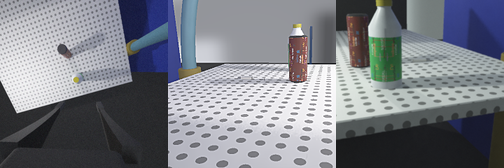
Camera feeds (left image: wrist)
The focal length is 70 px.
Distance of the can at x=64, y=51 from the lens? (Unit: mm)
About 371 millimeters.
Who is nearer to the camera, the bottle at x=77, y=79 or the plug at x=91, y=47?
The bottle.
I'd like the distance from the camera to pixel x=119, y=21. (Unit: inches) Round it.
About 18 inches.
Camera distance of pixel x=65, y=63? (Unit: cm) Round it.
About 51 centimeters.
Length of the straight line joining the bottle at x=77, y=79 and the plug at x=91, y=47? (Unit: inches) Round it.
About 11 inches.
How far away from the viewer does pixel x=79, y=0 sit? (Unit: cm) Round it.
About 44 centimeters.
